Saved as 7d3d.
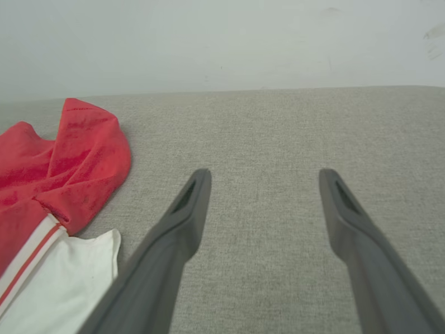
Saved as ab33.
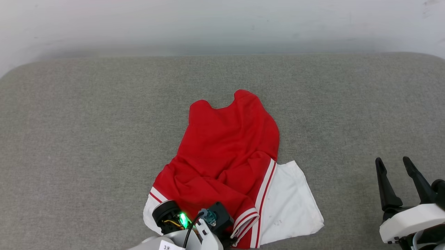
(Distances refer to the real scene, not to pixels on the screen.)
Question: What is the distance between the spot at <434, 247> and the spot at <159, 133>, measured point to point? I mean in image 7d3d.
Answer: 30.2 cm

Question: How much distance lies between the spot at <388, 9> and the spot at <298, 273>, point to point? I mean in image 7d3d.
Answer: 52.8 cm

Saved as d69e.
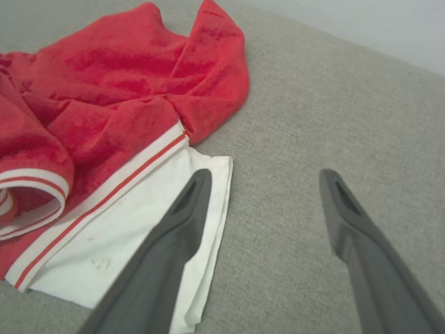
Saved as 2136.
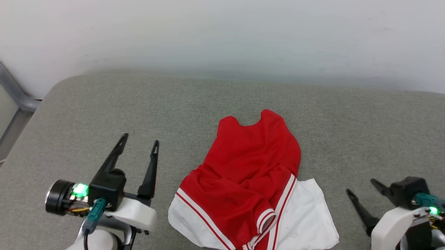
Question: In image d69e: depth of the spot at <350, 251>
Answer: 7.6 cm

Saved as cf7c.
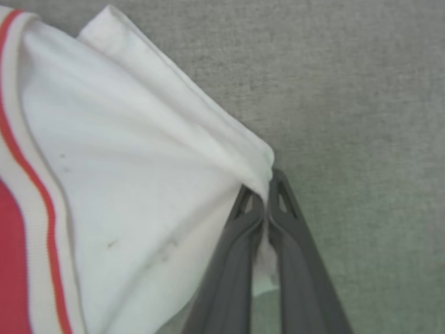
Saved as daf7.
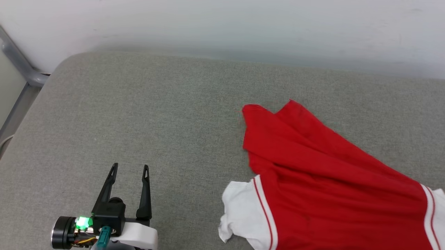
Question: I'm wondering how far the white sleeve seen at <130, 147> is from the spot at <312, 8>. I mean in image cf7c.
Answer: 9.4 cm

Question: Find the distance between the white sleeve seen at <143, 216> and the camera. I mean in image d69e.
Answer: 21.6 cm

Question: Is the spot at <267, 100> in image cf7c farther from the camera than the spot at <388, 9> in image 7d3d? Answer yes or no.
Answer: no

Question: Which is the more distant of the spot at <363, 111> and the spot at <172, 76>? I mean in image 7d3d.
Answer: the spot at <172, 76>

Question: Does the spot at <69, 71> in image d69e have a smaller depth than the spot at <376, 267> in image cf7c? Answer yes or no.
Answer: no

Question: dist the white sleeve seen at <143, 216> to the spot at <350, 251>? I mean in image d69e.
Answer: 17.0 cm

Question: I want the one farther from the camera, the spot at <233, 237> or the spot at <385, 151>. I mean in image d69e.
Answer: the spot at <385, 151>

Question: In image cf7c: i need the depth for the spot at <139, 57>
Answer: 11.3 cm

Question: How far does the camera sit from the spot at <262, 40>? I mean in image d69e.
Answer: 35.0 cm

